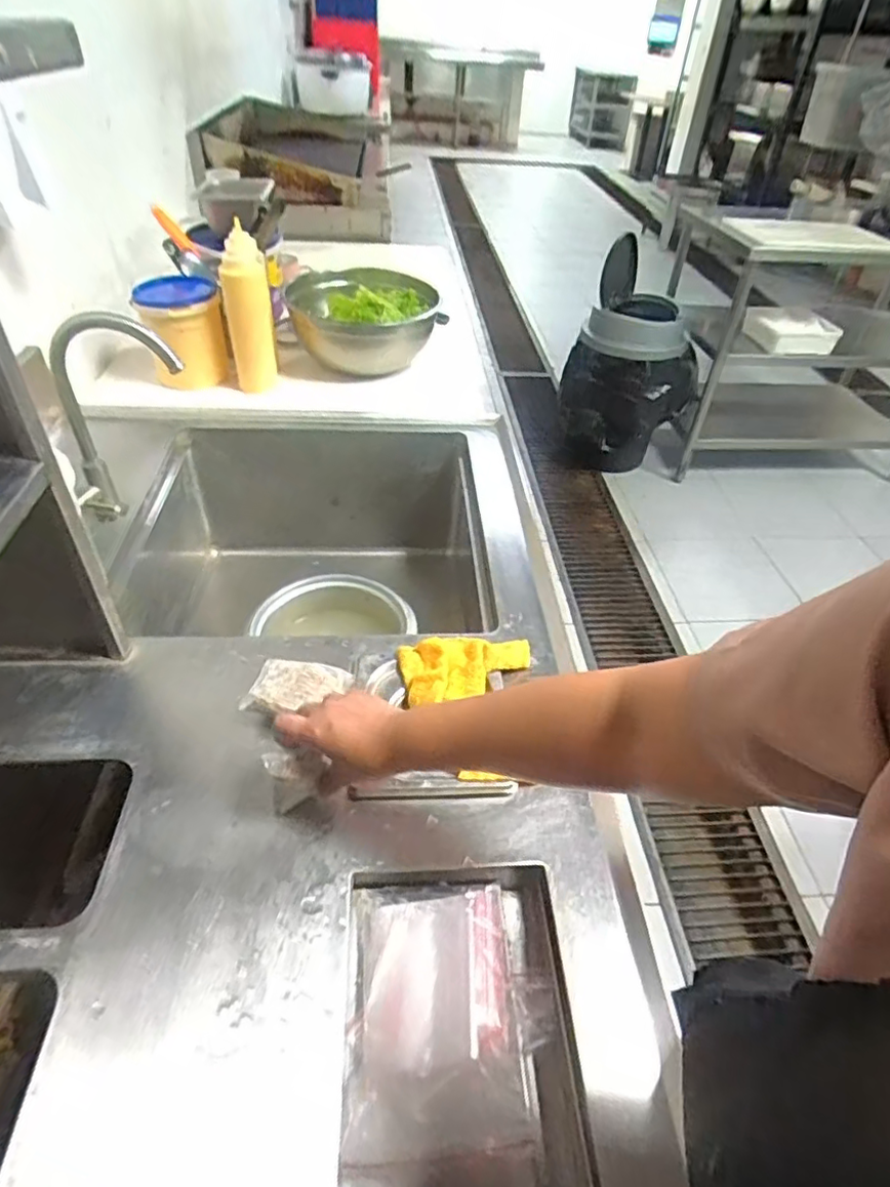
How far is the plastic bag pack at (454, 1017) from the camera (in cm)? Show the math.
Opposite edges: (441, 884), (441, 1186)
Actual span ≈ 23.5 cm
Span in the image = 1186 − 884 = 302 px
Focal length ≈ 630 px
Distance = focal length × actual span / span in the image = 630 × 23.5 / 302 = 49.0 cm
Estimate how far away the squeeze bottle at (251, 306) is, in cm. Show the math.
Opposite edges: (235, 219), (260, 393)
Actual span ≈ 34.3 cm
Span in the image = √((260 − 235)² + (393 − 219)²) = 176 px
Distance = focal length × actual span / span in the image = 630 × 34.3 / 176 = 122.8 cm
